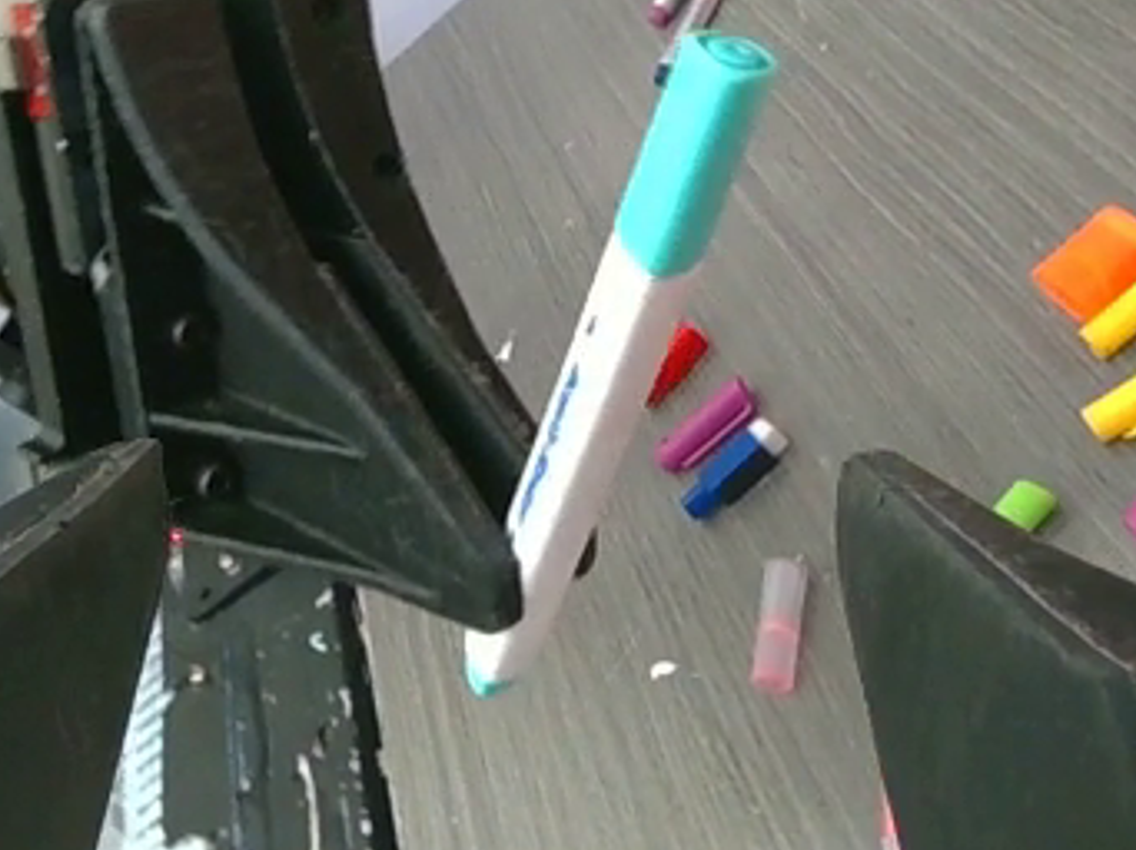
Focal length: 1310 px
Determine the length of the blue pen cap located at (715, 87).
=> Approximately 3 cm
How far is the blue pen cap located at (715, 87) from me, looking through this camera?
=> Approximately 15 cm
